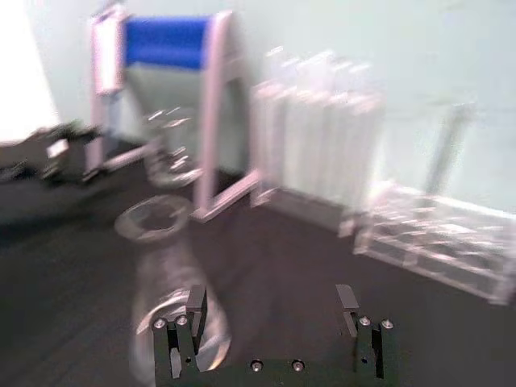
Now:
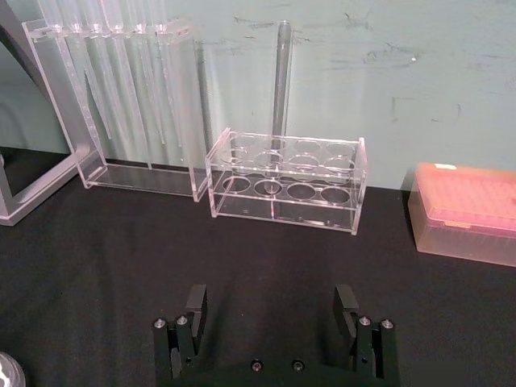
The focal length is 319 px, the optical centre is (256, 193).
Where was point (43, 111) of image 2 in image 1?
[235, 140]
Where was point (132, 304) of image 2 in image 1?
[293, 303]
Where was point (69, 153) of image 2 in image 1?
[247, 173]
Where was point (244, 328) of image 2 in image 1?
hidden
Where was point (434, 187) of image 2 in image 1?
out of view
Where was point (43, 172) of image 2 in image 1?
[226, 185]
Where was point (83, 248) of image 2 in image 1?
[256, 251]
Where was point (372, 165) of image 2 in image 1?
out of view
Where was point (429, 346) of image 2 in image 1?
out of view
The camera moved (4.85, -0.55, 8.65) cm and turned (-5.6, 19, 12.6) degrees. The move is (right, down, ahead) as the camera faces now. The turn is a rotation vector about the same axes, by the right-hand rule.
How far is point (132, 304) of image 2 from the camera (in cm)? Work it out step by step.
Same point in image 1: (293, 303)
Lens distortion: small
Without the rotation = (293, 303) rotated by (5.6, -19, -12.6) degrees = (207, 271)
Shift in x = 207 - 132 = 75 px
Pixels from centre = 207 - 256 = -49 px
Depth = (focal length × move right - pixels from centre × move ahead) / shift = (319 × 4.85 - (-49) × 8.65) / 75 = (1547.15 - (-423.85)) / 75 = 1971 / 75 = 26.3 cm
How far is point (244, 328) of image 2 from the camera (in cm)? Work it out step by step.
Same point in image 1: hidden, so can't triangulate
Depth ≈ 24.1 cm
